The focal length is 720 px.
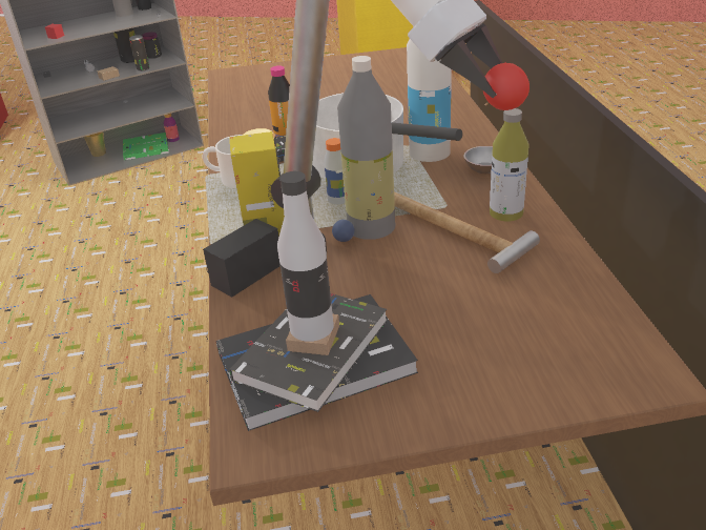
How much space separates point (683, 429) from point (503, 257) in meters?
0.47

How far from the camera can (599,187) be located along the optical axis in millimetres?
1449

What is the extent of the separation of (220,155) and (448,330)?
2.080ft

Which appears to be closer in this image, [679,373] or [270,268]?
[679,373]

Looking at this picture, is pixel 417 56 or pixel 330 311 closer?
pixel 330 311

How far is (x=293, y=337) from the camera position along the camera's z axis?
970 mm

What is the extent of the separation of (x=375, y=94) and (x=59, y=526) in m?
1.22

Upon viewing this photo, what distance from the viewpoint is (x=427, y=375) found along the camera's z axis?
98.7 centimetres

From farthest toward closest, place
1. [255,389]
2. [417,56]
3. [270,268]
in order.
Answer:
[417,56], [270,268], [255,389]

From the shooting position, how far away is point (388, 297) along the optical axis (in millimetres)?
1138

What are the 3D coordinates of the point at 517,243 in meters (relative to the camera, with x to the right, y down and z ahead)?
(0.273, -0.036, 1.189)

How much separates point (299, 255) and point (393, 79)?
114.3cm

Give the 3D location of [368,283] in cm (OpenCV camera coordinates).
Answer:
(2.5, 3.0, 117.1)

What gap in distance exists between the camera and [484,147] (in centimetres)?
148.0

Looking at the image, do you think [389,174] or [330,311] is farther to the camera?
[389,174]

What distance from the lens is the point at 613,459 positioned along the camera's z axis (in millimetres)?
1578

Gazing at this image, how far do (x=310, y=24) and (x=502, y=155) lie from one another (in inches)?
16.77

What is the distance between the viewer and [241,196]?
3.936 feet

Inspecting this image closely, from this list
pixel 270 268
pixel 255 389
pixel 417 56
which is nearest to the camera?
pixel 255 389

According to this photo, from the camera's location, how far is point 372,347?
3.303 ft

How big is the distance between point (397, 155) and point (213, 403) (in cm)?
69.7

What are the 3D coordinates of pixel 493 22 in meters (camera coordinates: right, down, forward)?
(0.378, -0.652, 1.929)

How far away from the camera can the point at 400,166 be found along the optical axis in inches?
58.80
